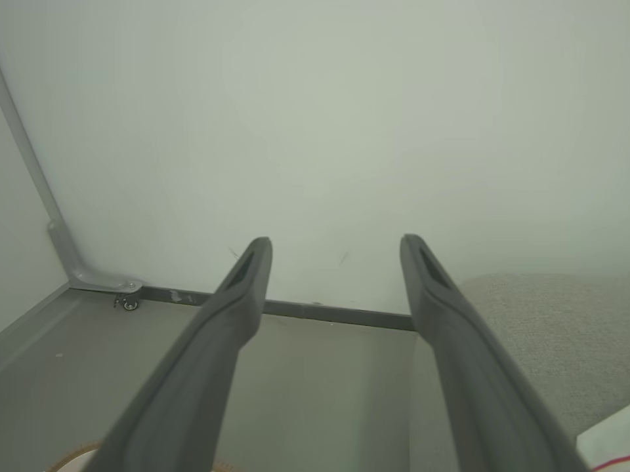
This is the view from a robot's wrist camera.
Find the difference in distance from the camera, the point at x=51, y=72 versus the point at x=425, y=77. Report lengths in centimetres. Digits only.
15.8

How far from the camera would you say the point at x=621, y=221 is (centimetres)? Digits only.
56.2

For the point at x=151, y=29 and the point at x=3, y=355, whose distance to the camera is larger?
point at x=3, y=355

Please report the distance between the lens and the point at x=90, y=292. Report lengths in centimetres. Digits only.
96.6

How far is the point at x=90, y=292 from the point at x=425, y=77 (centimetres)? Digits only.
104.7

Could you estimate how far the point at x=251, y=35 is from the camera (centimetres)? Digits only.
57.1

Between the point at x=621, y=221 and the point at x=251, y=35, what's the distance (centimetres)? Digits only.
72.8

